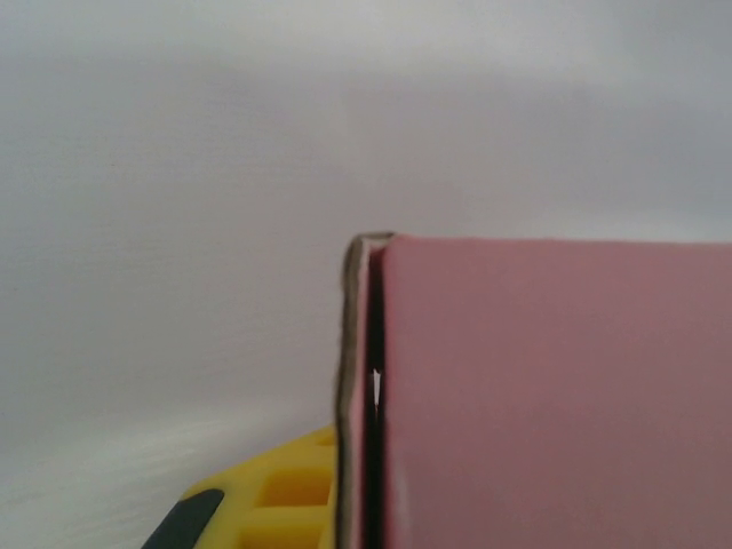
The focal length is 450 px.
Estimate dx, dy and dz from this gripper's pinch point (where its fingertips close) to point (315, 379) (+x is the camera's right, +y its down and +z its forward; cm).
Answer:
(-2.1, 0.8, 9.2)

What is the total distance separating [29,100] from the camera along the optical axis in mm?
162

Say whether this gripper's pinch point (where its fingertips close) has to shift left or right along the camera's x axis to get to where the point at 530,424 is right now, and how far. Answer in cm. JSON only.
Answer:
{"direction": "right", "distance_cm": 1.8}

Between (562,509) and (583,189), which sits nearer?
(562,509)

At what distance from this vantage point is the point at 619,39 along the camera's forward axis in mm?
388

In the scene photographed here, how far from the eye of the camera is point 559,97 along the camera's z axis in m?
0.32

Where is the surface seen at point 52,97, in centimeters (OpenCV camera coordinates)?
(-11.6, -6.6, 16.6)

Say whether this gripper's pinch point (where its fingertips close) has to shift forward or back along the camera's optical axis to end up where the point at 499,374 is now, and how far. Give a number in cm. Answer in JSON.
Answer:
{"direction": "back", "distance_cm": 3.8}

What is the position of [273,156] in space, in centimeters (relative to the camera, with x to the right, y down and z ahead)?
(-4.0, -5.3, 20.2)

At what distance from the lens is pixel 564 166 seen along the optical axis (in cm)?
30.3

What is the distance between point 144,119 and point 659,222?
0.35 metres

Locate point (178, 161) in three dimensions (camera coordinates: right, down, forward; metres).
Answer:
(-0.075, -0.046, 0.182)

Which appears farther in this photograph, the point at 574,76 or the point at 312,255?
the point at 574,76

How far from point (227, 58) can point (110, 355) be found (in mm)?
139

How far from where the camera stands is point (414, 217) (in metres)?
0.23

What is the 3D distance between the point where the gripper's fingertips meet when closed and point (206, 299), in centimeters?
10.4

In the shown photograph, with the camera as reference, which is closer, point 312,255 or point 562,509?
point 562,509

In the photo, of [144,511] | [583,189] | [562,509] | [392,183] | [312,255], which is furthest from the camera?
[583,189]

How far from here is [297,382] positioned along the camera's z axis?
0.18 metres

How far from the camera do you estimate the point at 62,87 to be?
0.17 meters

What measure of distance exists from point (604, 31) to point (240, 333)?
0.40 m

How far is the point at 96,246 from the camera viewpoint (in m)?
0.16

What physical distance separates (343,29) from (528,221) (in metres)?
0.15

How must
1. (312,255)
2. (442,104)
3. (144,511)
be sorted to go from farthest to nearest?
1. (442,104)
2. (312,255)
3. (144,511)

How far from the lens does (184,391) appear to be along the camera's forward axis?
6.35 inches

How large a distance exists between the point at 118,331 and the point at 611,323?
15.5 centimetres

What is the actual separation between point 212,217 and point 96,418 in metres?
0.08
